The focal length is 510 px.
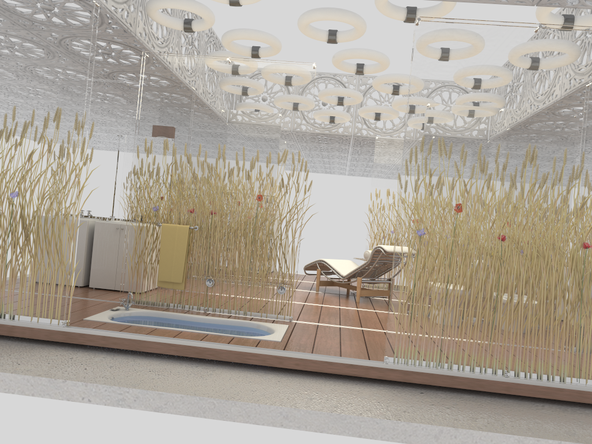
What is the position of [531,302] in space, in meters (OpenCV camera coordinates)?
(1.72, 0.59, 3.74)

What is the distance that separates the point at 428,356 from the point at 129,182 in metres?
4.42

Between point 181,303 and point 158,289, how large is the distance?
11.1 inches

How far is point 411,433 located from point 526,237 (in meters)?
1.65

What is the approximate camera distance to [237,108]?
5204mm

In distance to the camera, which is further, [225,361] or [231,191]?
[231,191]

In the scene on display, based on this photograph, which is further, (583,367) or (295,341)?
(295,341)

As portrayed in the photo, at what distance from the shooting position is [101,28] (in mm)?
5260

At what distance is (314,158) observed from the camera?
541 inches

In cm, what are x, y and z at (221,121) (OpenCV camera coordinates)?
(-76, -102, 521)

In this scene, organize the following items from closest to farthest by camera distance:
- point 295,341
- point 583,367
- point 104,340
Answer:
point 583,367, point 104,340, point 295,341

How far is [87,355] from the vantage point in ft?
12.8

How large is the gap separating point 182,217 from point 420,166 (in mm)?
2548

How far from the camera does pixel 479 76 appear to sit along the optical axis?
3788 millimetres

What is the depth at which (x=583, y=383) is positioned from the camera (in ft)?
12.1

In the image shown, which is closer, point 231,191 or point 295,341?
point 295,341

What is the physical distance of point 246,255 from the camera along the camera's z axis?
204 inches

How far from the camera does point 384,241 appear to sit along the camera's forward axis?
8.78 meters

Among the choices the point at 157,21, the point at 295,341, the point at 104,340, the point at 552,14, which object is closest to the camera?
the point at 104,340

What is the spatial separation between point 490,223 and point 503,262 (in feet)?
0.99

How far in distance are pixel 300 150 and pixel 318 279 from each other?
2.96m

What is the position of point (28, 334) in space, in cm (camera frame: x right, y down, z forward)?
(-213, 89, 407)

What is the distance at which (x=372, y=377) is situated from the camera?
3.85m
